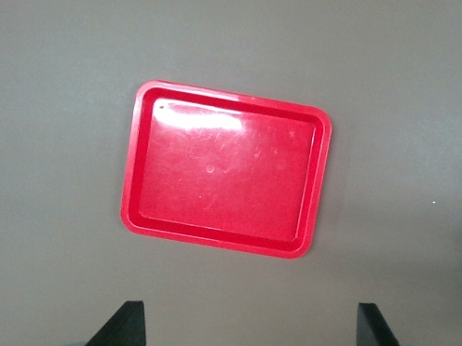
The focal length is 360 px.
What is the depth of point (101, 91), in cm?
62.7
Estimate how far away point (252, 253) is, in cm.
66.1
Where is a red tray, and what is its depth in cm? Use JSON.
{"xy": [226, 166], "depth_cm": 64.3}
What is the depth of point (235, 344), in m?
0.68
